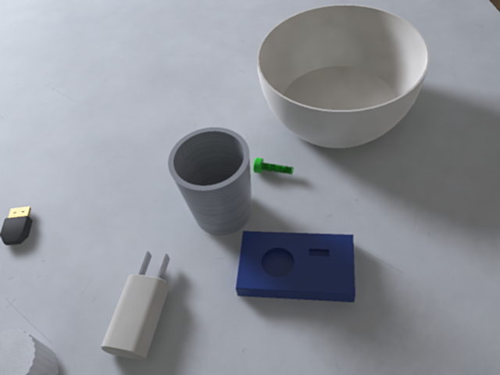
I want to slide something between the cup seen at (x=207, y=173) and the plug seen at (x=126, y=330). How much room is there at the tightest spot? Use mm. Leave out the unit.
29

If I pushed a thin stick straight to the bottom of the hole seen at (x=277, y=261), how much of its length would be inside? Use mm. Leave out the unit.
6

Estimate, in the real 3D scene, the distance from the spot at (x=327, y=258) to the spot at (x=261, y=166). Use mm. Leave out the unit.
88

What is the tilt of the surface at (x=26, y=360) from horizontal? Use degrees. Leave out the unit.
0

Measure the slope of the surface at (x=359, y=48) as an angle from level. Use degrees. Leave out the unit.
68

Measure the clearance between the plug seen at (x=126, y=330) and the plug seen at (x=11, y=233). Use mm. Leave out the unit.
91

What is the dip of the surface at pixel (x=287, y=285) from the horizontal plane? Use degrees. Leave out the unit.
0

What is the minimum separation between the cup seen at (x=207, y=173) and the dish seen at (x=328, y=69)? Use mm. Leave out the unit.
44

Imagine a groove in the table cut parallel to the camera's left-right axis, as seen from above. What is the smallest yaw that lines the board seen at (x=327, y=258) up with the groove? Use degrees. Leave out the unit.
6

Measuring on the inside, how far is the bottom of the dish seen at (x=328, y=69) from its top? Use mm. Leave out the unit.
49

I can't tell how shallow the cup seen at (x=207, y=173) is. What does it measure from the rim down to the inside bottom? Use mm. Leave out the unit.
54

